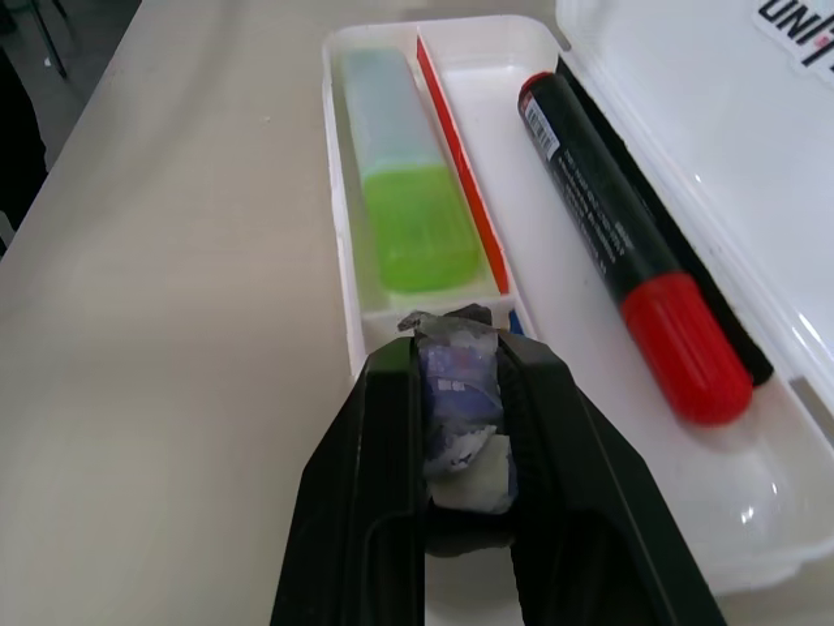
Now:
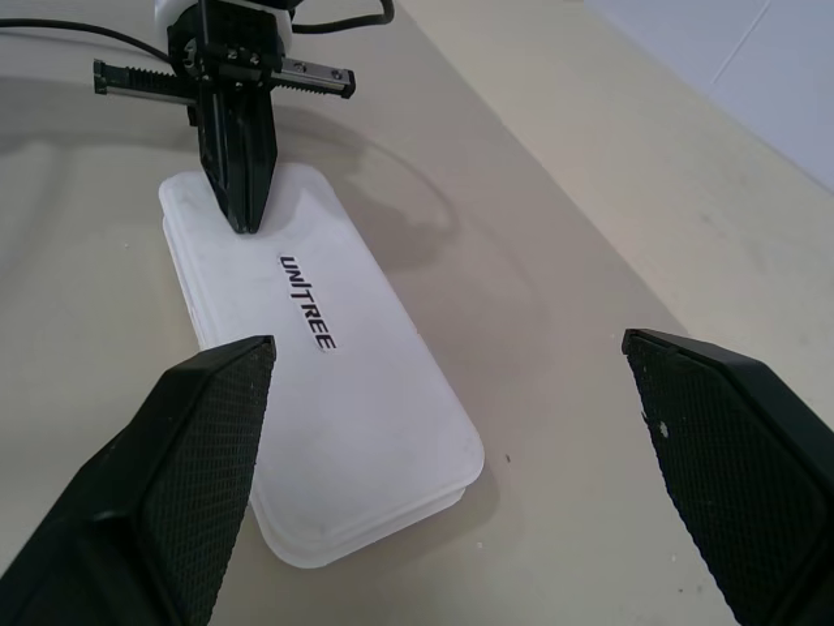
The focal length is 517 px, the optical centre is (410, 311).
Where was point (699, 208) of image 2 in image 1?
out of view
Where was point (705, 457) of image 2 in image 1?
on the gripper
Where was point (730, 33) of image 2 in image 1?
out of view
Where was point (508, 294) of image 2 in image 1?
out of view
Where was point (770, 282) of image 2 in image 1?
out of view
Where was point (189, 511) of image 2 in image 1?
on the gripper
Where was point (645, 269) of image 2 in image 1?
out of view
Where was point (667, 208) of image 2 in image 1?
out of view
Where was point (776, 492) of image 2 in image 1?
on the gripper
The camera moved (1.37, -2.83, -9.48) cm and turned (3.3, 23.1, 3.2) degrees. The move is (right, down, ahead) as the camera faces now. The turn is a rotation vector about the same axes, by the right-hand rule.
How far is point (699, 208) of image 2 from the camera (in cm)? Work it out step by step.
In image 1: out of view, so can't triangulate
Depth ~ 45.3 cm
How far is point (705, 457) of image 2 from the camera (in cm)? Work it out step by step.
In image 1: it moves with the camera, so can't triangulate
Depth ~ 7.5 cm
